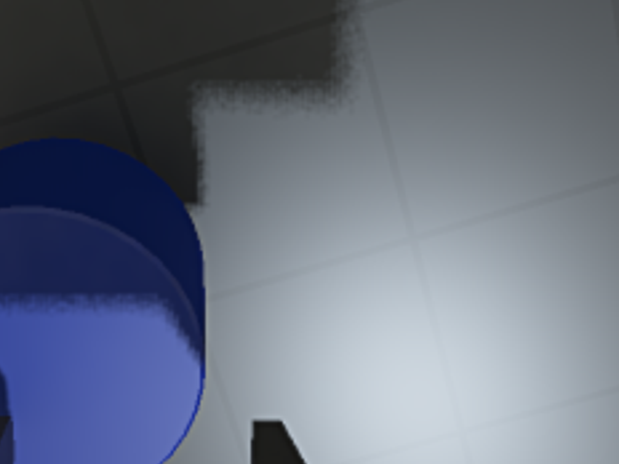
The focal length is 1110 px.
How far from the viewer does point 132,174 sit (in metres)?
0.146

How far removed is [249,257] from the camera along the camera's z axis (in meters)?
0.160

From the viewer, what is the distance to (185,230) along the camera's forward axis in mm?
147

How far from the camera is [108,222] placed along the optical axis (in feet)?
0.408

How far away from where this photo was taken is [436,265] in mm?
163

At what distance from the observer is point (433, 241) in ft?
0.530

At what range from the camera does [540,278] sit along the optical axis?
0.541 feet
